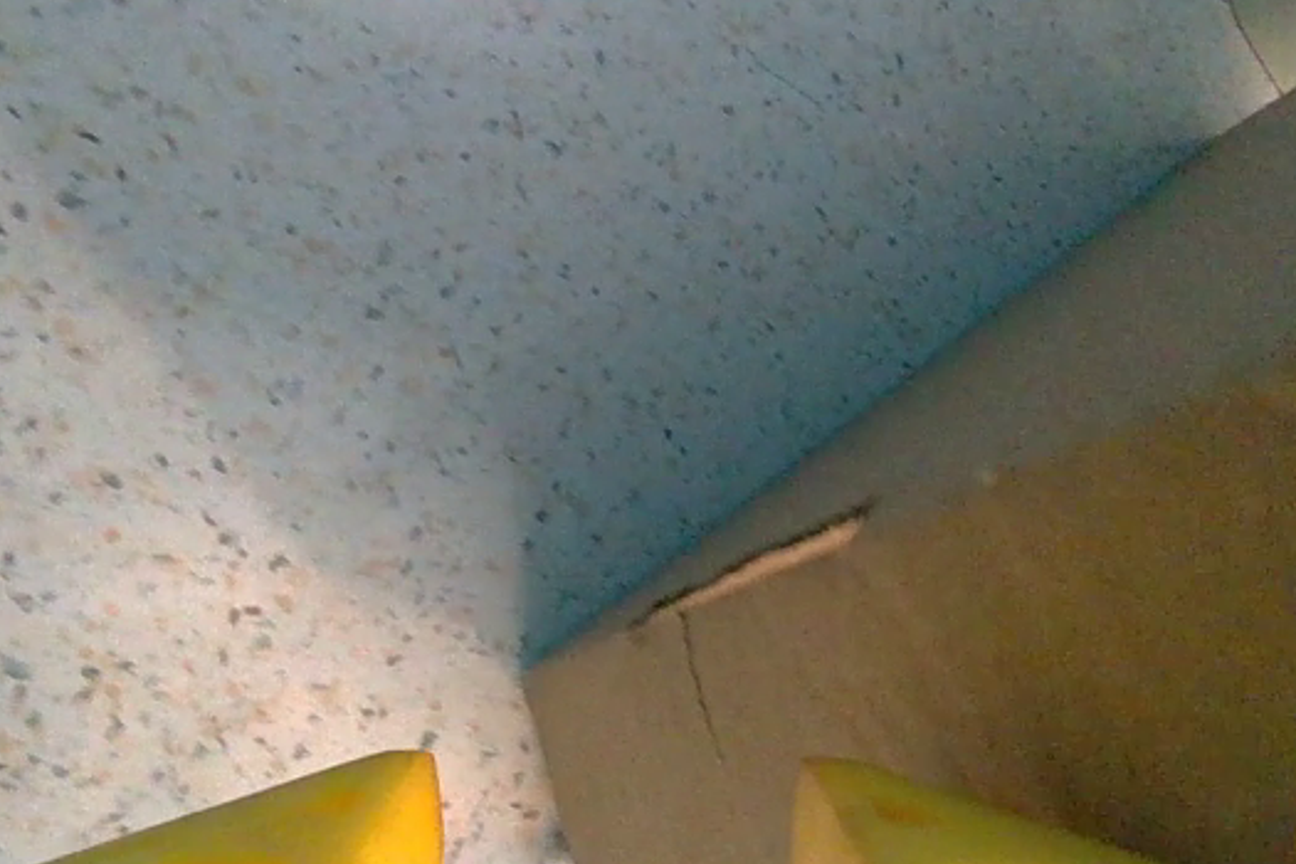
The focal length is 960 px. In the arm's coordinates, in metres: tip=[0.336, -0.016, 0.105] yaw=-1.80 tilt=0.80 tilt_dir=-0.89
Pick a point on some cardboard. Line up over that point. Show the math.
Cardboard: pixel (1126, 640)
Where the gripper would land: (337, 700)
Error right in the picture ≈ 0.019 m
Error up in the picture ≈ 0.018 m
Picture right, in the arm's axes = (cos(yaw), sin(yaw)) = (cos(-1.80), sin(-1.80)) = (-0.227, -0.974)
Picture up, in the arm's axes = (-sin(yaw), cos(yaw)) = (0.974, -0.227)
Move = error right × picture right + error up × picture up = 0.019 × (-0.227, -0.974) + 0.018 × (0.974, -0.227) = (0.013, -0.023) m
Goal = tip + move = (0.336, -0.016) + (0.013, -0.023) = (0.349, -0.039) m
Length of the move = √(0.013² + (-0.023)²) = 0.026 m
Lined up before the move (within 0.02 m)? 0.026 ≥ 0.02, so no
